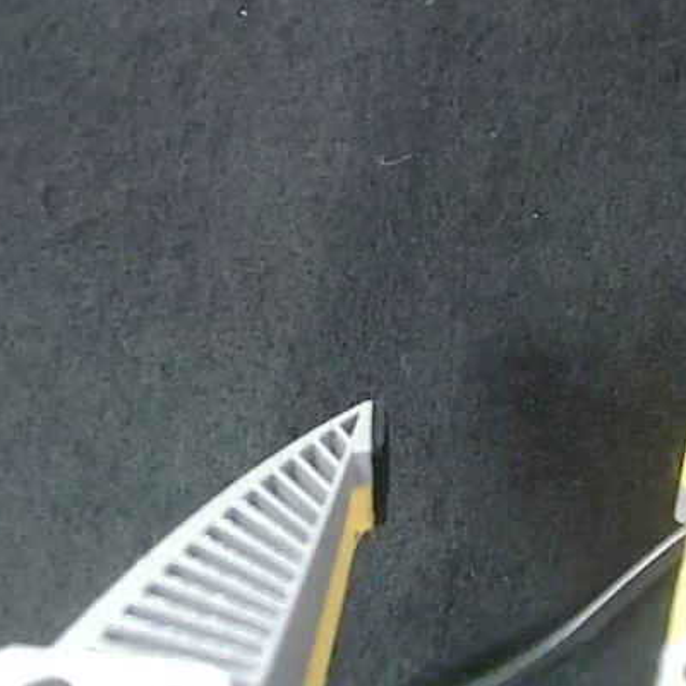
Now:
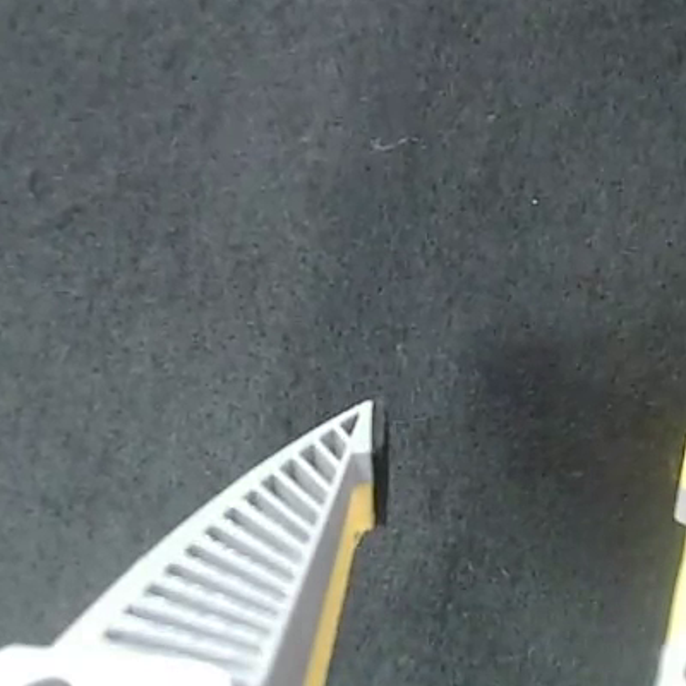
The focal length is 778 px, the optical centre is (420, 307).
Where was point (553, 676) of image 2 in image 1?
[554, 681]
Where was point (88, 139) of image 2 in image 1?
[100, 155]
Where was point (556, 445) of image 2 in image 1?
[557, 453]
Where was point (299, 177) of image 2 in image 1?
[305, 192]
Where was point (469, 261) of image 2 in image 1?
[471, 274]
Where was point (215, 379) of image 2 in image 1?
[223, 389]
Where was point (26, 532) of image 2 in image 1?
[37, 539]
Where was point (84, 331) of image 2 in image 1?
[95, 342]
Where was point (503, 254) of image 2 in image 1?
[504, 267]
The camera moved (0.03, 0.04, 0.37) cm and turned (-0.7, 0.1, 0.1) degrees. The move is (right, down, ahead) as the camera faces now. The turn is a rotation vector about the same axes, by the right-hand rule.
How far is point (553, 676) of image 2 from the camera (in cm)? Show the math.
In image 1: (554, 681)
Lens distortion: small
Without the rotation = (554, 681) rotated by (0.7, -0.1, -0.1) degrees = (552, 669)
Disparity in y = 669 - 676 = -7 px, too small to triangulate
Depth ≈ 15.5 cm
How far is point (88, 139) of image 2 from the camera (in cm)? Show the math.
In image 1: (100, 155)
Lens distortion: small
Without the rotation = (100, 155) rotated by (0.7, -0.1, -0.1) degrees = (97, 146)
Disparity in x = 97 - 88 = 9 px, too small to triangulate
Depth ≈ 16.5 cm
